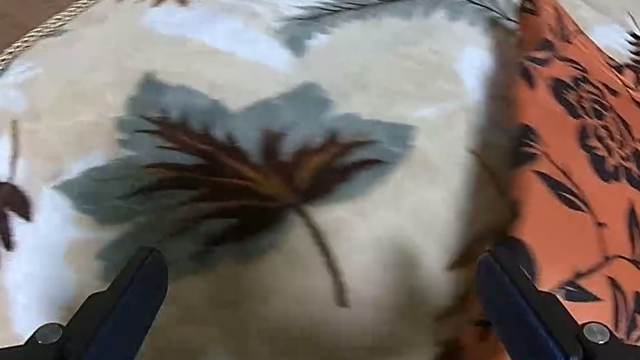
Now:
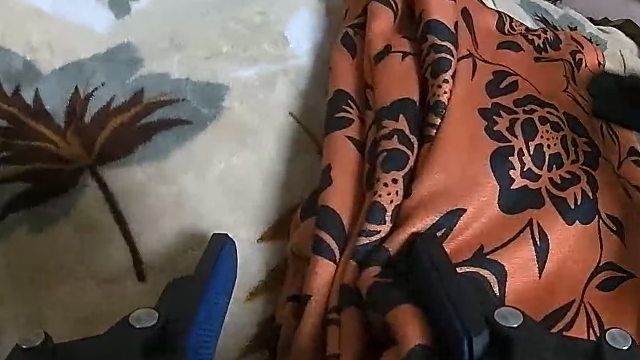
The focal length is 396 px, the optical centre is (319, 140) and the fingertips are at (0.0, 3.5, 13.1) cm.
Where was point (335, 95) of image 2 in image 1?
[518, 130]
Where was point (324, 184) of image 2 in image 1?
[510, 216]
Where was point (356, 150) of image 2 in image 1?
[543, 184]
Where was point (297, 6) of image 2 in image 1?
[464, 41]
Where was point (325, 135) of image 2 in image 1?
[510, 170]
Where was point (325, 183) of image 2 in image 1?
[511, 215]
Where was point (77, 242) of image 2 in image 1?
[284, 272]
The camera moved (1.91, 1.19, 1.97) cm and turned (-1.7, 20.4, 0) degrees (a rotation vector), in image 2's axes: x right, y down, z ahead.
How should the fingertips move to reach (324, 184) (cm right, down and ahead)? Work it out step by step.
In image 1: (510, 216)
Lens distortion: too large to triangulate
Estimated depth: about 13.6 cm
Right of the camera = (x - centre x) * depth / focal length = (324 - 319) * 13.6 / 396 = 0.2 cm
Down from the camera = (y - centre y) * depth / focal length = (184 - 140) * 13.6 / 396 = 1.5 cm
Offset = (right, down, depth) - fingertips = (0.2, 1.5, 13.6) - (0.0, 3.5, 13.1) = (0.2, -2.0, 0.5) cm
Between the fingers? maybe
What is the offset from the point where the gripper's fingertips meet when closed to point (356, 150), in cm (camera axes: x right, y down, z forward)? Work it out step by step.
In image 1: (543, 184)
Lens distortion: too large to triangulate
Estimated depth: about 14.4 cm
Right of the camera = (x - centre x) * depth / focal length = (356 - 319) * 14.4 / 396 = 1.3 cm
Down from the camera = (y - centre y) * depth / focal length = (150 - 140) * 14.4 / 396 = 0.4 cm
Offset = (right, down, depth) - fingertips = (1.3, 0.4, 14.4) - (0.0, 3.5, 13.1) = (1.3, -3.1, 1.3) cm
Between the fingers? no
